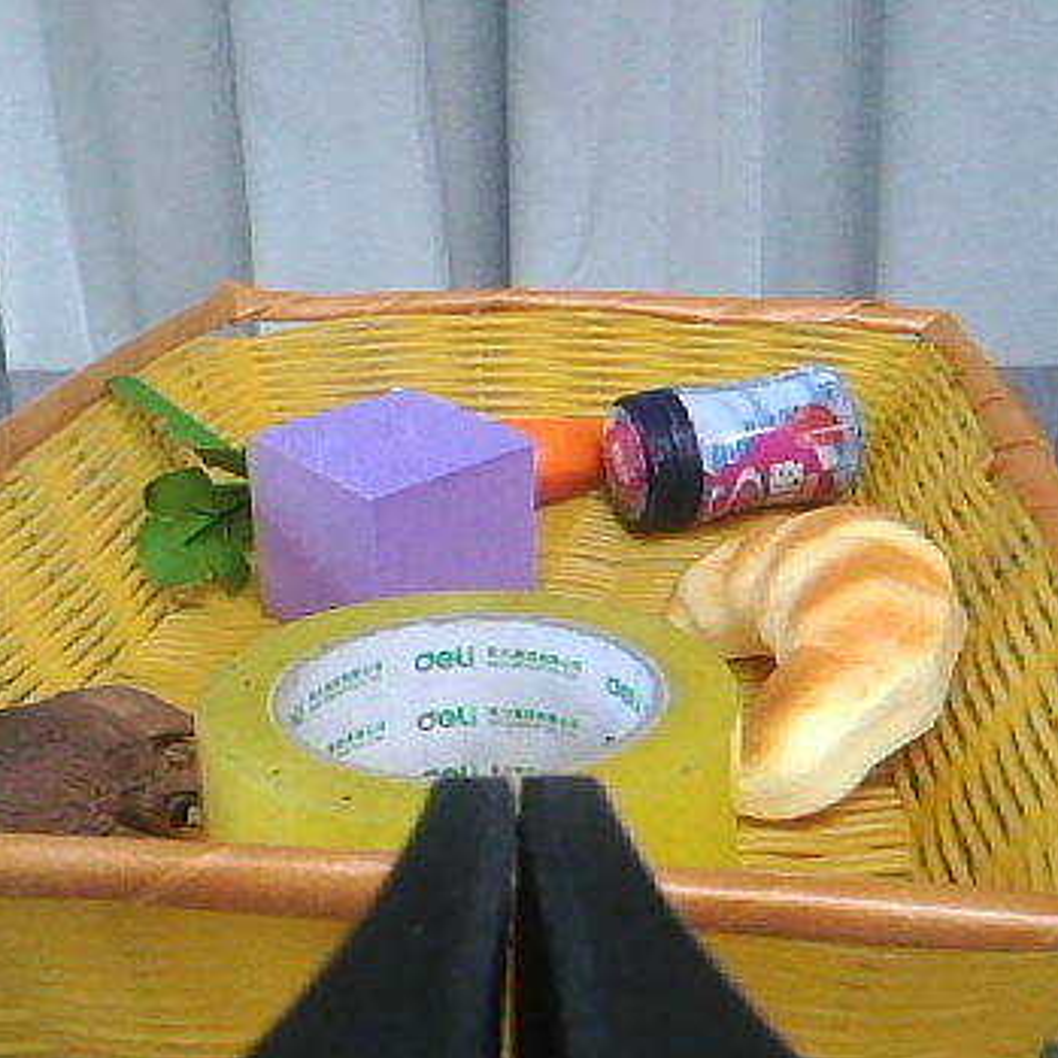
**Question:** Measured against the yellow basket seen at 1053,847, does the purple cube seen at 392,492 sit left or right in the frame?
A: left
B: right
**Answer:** A

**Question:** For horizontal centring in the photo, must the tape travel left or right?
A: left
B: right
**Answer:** B

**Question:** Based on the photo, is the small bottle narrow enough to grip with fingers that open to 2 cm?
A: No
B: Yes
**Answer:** A

